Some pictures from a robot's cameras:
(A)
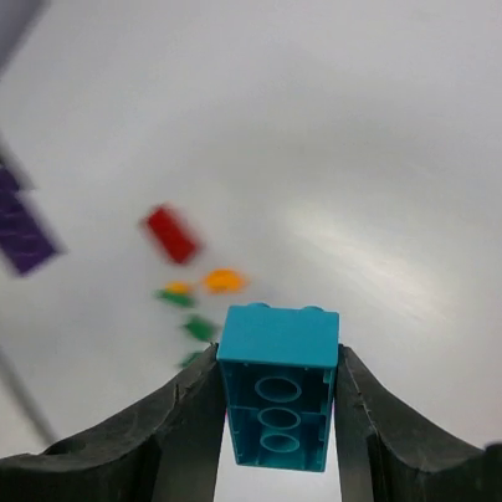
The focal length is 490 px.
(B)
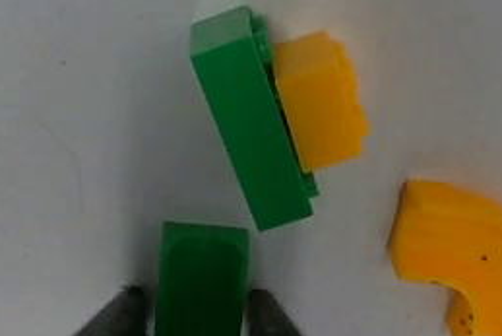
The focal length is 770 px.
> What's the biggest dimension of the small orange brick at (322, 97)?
Roughly 0.8 inches at its longest.
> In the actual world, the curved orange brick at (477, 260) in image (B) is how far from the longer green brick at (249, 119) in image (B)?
Roughly 2.1 inches.
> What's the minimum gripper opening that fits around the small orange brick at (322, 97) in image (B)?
About 0.5 inches, judging by the image.
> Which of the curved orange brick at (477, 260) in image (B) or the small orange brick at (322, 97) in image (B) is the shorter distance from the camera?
The small orange brick is closer.
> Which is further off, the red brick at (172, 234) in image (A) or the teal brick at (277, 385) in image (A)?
The red brick, I'd say.
